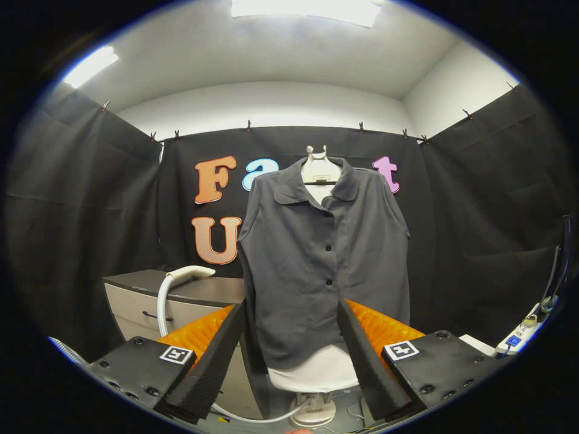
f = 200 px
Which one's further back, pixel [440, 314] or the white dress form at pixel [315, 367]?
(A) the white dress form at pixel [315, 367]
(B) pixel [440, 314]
B
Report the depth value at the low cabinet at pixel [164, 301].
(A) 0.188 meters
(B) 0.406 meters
B
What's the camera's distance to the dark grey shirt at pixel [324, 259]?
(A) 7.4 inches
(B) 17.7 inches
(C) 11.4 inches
B
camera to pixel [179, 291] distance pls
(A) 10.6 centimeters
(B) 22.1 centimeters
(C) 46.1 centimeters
C
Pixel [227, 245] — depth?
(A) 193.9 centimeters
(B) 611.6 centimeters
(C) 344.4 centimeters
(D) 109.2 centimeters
D
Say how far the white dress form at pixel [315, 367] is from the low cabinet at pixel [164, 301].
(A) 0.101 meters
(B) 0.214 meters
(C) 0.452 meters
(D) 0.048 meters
C
